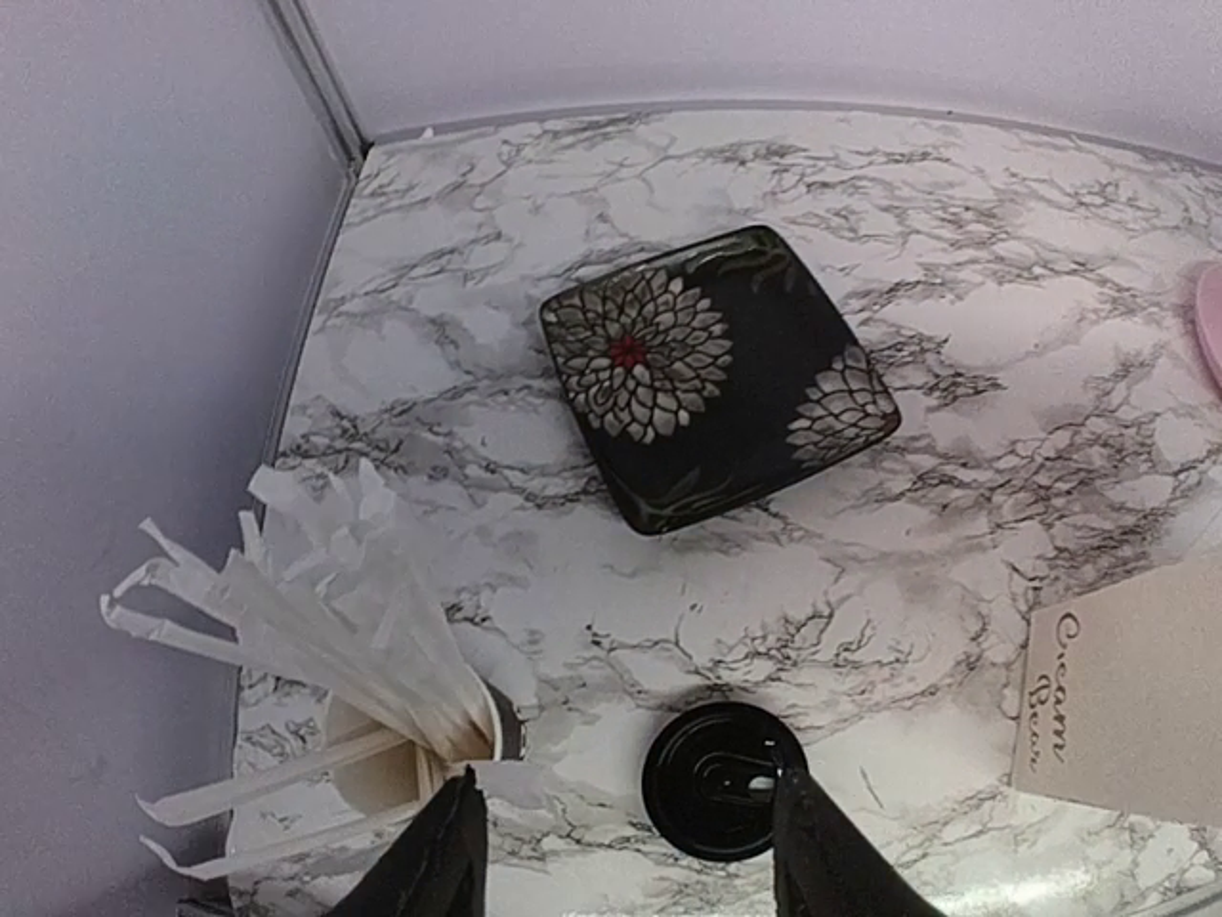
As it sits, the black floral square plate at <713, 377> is 0.024 m tall.
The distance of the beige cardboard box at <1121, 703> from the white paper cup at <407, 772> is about 0.346 m.
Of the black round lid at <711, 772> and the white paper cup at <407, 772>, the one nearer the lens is the white paper cup.
